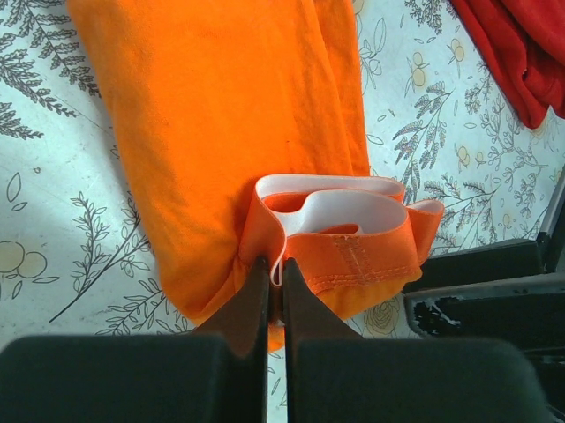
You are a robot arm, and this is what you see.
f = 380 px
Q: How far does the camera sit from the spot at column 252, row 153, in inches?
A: 6.2 in
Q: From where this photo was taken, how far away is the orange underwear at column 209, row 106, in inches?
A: 5.6 in
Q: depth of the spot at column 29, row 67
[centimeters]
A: 12.3 cm
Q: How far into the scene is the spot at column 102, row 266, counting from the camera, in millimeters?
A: 133 mm
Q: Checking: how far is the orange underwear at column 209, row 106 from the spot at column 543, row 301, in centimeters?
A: 13.2 cm
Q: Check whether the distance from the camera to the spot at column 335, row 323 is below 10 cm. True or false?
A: true
